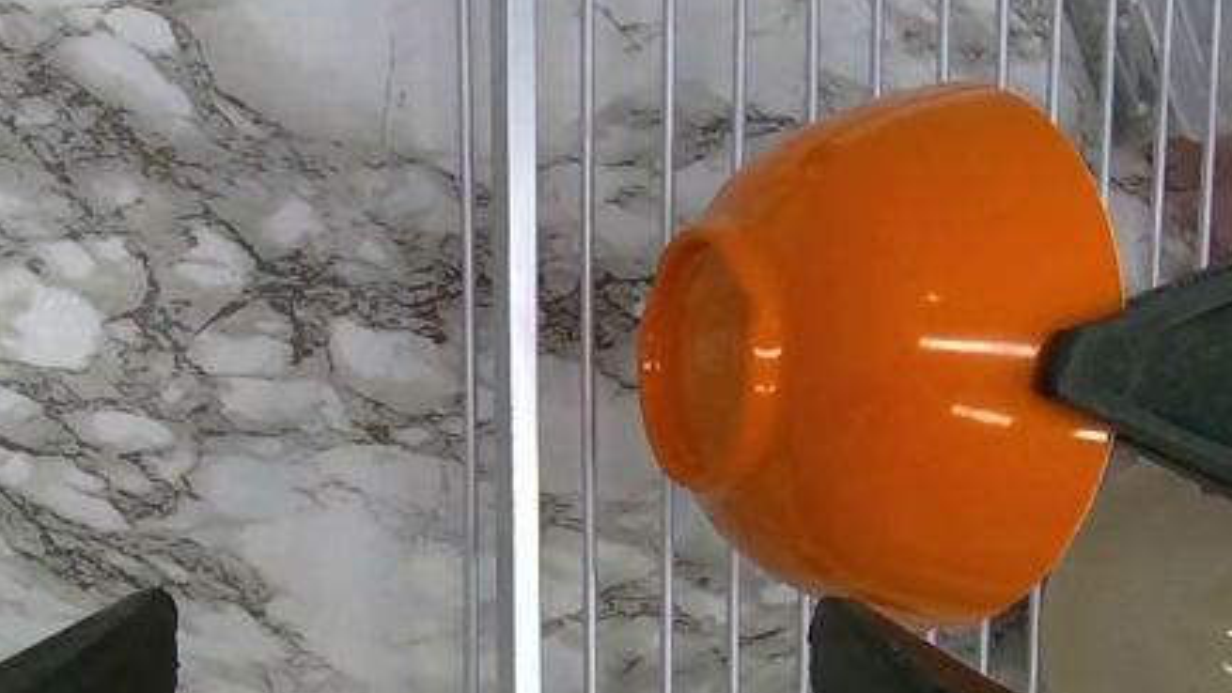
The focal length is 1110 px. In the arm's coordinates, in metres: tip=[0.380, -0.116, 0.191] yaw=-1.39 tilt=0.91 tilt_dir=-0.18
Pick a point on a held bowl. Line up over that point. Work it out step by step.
Held bowl: at (886, 356)
Going straight down, the gripper lands at: (261, 523)
Error right in the image ≈ 0.080 m
Error up in the image ≈ 0.038 m
Image right, in the arm's axes = (cos(yaw), sin(yaw)) = (cos(-1.39), sin(-1.39)) = (0.180, -0.984)
Image up, in the arm's axes = (-sin(yaw), cos(yaw)) = (0.984, 0.180)
Move = error right × image right + error up × image up = 0.080 × (0.180, -0.984) + 0.038 × (0.984, 0.180) = (0.052, -0.072) m
New position = tip + move = (0.380, -0.116) + (0.052, -0.072) = (0.432, -0.188) m
Length of the move = √(0.052² + (-0.072)²) = 0.089 m
Lined up to begin with (within 0.02 m)? 0.089 ≥ 0.02, so no
